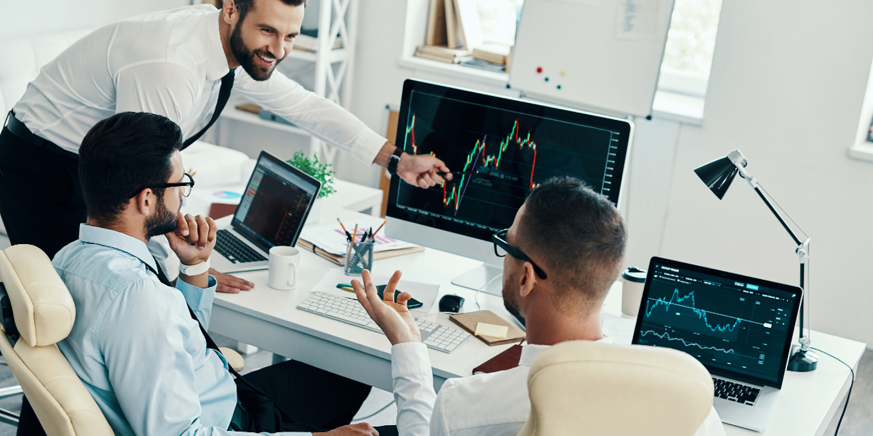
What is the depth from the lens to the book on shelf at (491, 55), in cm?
407.8
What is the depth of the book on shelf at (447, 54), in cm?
416.8
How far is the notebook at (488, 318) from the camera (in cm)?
176.7
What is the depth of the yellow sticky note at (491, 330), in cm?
172.6
